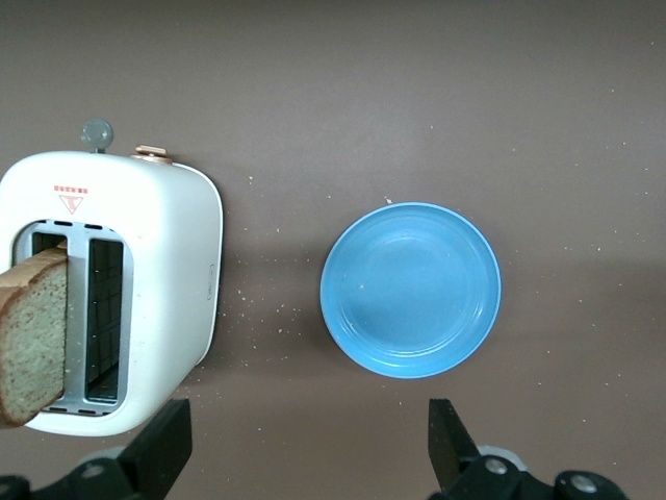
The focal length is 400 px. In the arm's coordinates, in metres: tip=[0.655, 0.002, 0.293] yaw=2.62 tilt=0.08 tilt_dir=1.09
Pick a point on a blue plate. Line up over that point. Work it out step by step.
Blue plate: at (410, 289)
Where the gripper would land: (326, 268)
Gap right in the image ≈ 0.095 m
Gap up in the image ≈ -0.029 m
Image right, in the arm's axes = (cos(yaw), sin(yaw)) = (cos(2.62), sin(2.62)) = (-0.867, 0.498)
Image up, in the arm's axes = (-sin(yaw), cos(yaw)) = (-0.498, -0.867)
Move = gap right × image right + gap up × image up = 0.095 × (-0.867, 0.498) + (-0.029) × (-0.498, -0.867) = (-0.068, 0.072) m
New position = tip + move = (0.655, 0.002) + (-0.068, 0.072) = (0.587, 0.074) m
Distance to move = √((-0.068)² + 0.072²) = 0.099 m
Lined up before moving (within 0.02 m)? 0.099 ≥ 0.02, so no
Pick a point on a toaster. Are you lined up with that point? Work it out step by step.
Toaster: at (137, 218)
Where the gripper would land: (326, 268)
Gap right in the image ≈ -0.132 m
Gap up in the image ≈ 0.069 m
Image right, in the arm's axes = (cos(yaw), sin(yaw)) = (cos(2.62), sin(2.62)) = (-0.867, 0.498)
Image up, in the arm's axes = (-sin(yaw), cos(yaw)) = (-0.498, -0.867)
Move = gap right × image right + gap up × image up = -0.132 × (-0.867, 0.498) + 0.069 × (-0.498, -0.867) = (0.080, -0.126) m
New position = tip + move = (0.655, 0.002) + (0.080, -0.126) = (0.735, -0.124) m
Distance to move = √(0.080² + (-0.126)²) = 0.149 m
Lined up (within 0.02 m)? 0.149 ≥ 0.02, so no
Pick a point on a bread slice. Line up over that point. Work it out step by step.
Bread slice: at (33, 286)
Where the gripper would land: (326, 268)
Gap right in the image ≈ -0.187 m
Gap up in the image ≈ 0.027 m, after correcting for the viewing angle (in raw pixels, the point is below the landing spot)
Image right, in the arm's axes = (cos(yaw), sin(yaw)) = (cos(2.62), sin(2.62)) = (-0.867, 0.498)
Image up, in the arm's axes = (-sin(yaw), cos(yaw)) = (-0.498, -0.867)
Move = gap right × image right + gap up × image up = -0.187 × (-0.867, 0.498) + 0.027 × (-0.498, -0.867) = (0.149, -0.117) m
New position = tip + move = (0.655, 0.002) + (0.149, -0.117) = (0.804, -0.115) m
Distance to move = √(0.149² + (-0.117)²) = 0.189 m
Lined up before moving (within 0.02 m)? 0.189 ≥ 0.02, so no
